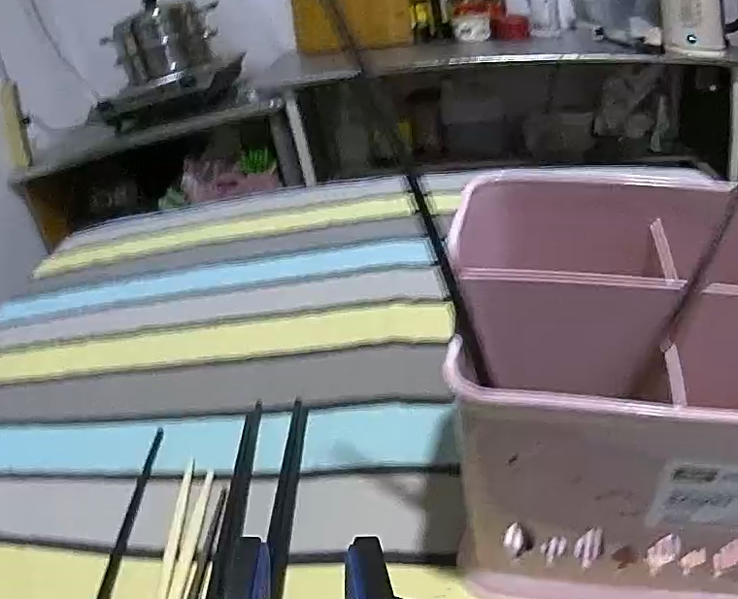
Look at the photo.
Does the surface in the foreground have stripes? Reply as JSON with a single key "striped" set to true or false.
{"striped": true}
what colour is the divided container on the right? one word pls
Pink
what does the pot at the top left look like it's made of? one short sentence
The pot looks like it's made of shiny metal.
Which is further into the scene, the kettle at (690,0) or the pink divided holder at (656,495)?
The kettle, I'd say.
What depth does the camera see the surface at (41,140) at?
Roughly 140.8 cm from the viewpoint.
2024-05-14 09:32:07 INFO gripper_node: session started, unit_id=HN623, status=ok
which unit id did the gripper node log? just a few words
Unit id HN623
